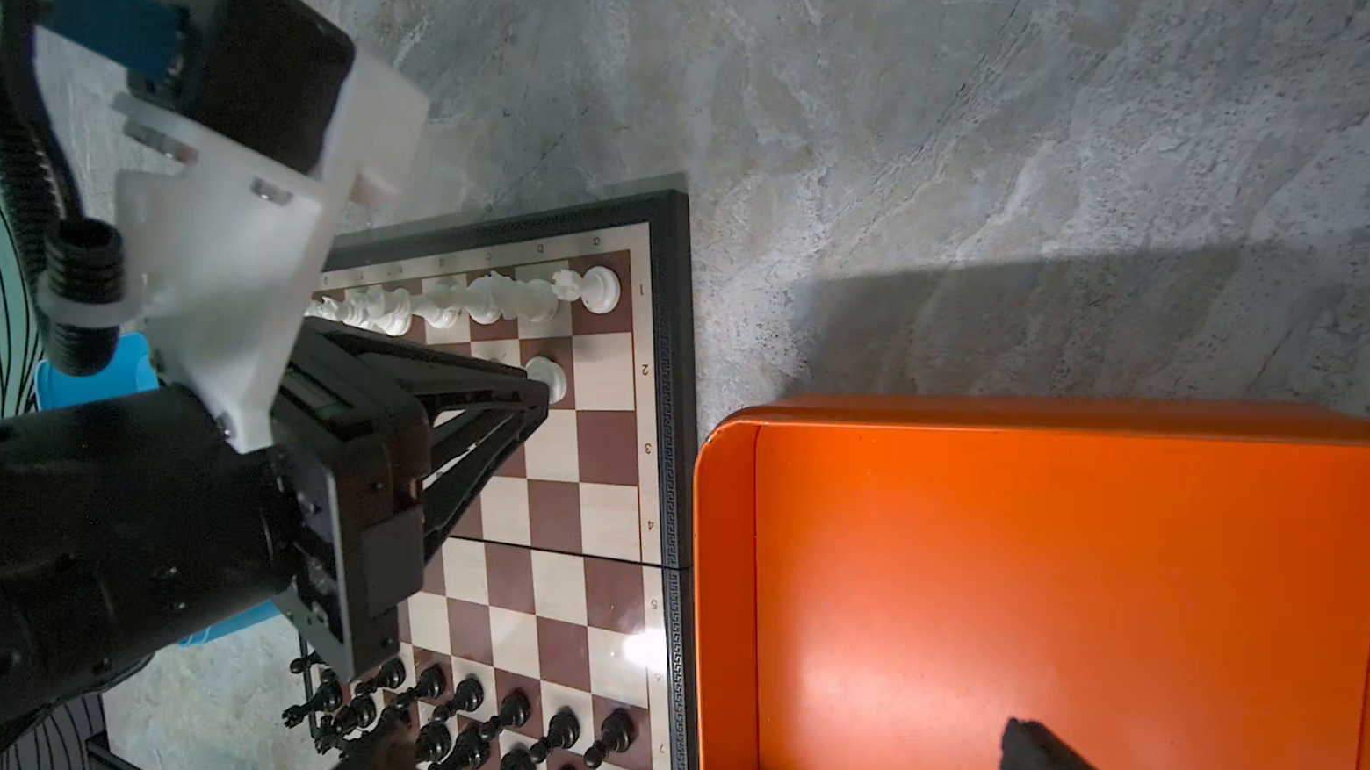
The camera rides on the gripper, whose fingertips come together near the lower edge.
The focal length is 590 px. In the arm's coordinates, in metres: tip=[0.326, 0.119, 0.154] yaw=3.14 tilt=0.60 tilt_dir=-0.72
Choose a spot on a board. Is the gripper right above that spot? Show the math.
Board: pixel (549, 608)
Spot straight below the gripper: (873, 529)
Offset right in the picture ≈ -0.149 m
Offset up in the picture ≈ -0.051 m
Picture right, in the arm's axes = (cos(yaw), sin(yaw)) = (cos(3.14), sin(3.14)) = (-1.000, 0.002)
Picture up, in the arm's axes = (-sin(yaw), cos(yaw)) = (-0.002, -1.000)
Move = offset right × picture right + offset up × picture up = -0.149 × (-1.000, 0.002) + (-0.051) × (-0.002, -1.000) = (0.149, 0.051) m
Goal = tip + move = (0.326, 0.119) + (0.149, 0.051) = (0.475, 0.170) m
Length of the move = √(0.149² + 0.051²) = 0.157 m
Lined up (within 0.02 m)? 0.157 ≥ 0.02, so no
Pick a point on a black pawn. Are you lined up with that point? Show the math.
Black pawn: pixel (619, 731)
Spot straight below the gripper: (873, 529)
Offset right in the picture ≈ -0.107 m
Offset up in the picture ≈ -0.095 m
Picture right, in the arm's axes = (cos(yaw), sin(yaw)) = (cos(3.14), sin(3.14)) = (-1.000, 0.002)
Picture up, in the arm's axes = (-sin(yaw), cos(yaw)) = (-0.002, -1.000)
Move = offset right × picture right + offset up × picture up = -0.107 × (-1.000, 0.002) + (-0.095) × (-0.002, -1.000) = (0.107, 0.095) m
Goal = tip + move = (0.326, 0.119) + (0.107, 0.095) = (0.433, 0.214) m
Length of the move = √(0.107² + 0.095²) = 0.143 m
Lined up (within 0.02 m)? 0.143 ≥ 0.02, so no
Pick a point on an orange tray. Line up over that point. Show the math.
Orange tray: pixel (1216, 586)
Spot straight below the gripper: (873, 529)
Offset right in the picture ≈ 0.101 m
Offset up in the picture ≈ -0.005 m
Picture right, in the arm's axes = (cos(yaw), sin(yaw)) = (cos(3.14), sin(3.14)) = (-1.000, 0.002)
Picture up, in the arm's axes = (-sin(yaw), cos(yaw)) = (-0.002, -1.000)
Move = offset right × picture right + offset up × picture up = 0.101 × (-1.000, 0.002) + (-0.005) × (-0.002, -1.000) = (-0.101, 0.005) m
Goal = tip + move = (0.326, 0.119) + (-0.101, 0.005) = (0.225, 0.124) m
Length of the move = √((-0.101)² + 0.005²) = 0.101 m
Already lined up (within 0.02 m)? 0.101 ≥ 0.02, so no
